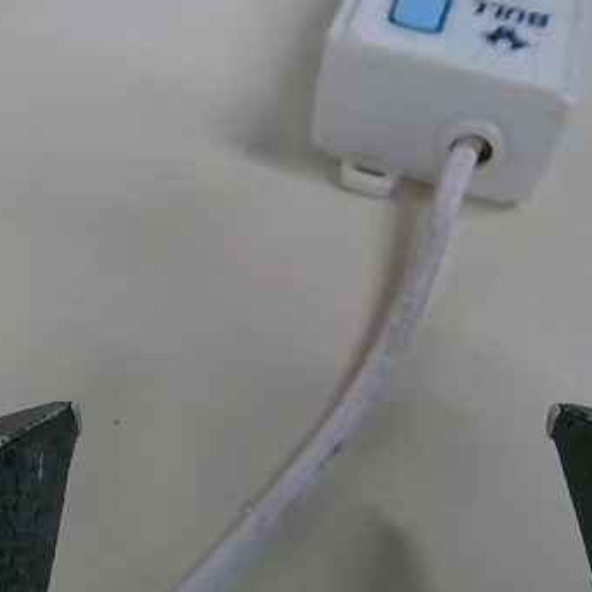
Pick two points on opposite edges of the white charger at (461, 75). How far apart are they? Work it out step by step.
Physical size: about 5.2 cm
Edges: (321, 68), (577, 82)
Apparent size = sqrt((577 - 321)^2 + (82 - 68)^2) = 256 px
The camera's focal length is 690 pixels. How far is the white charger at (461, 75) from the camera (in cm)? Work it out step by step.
Distance from the camera = focal length * physical size / apparent size = 690 * 5.2 / 256 = 14.0 cm
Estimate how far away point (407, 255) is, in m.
0.150
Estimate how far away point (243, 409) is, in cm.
12.5
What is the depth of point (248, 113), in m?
0.171
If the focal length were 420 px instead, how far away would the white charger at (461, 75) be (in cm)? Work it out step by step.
Distance from the camera = focal length * physical size / apparent size = 420 * 5.2 / 256 = 8.5 cm
